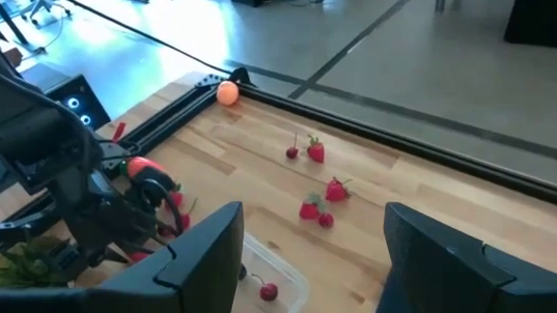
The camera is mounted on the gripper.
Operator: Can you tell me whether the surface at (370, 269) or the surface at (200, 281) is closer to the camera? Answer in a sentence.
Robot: The surface at (200, 281) is the nearer one.
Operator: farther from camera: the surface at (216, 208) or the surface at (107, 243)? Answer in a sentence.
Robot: I think the surface at (216, 208).
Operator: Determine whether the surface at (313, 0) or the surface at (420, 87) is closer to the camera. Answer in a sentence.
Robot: The surface at (420, 87) is in front.
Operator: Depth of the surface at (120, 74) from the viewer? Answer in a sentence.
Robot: That's 3090 mm.
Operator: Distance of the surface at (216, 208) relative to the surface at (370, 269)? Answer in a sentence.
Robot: The distance is about 276 mm.
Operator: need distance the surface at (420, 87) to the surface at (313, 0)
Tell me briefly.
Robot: Just about 1844 mm.
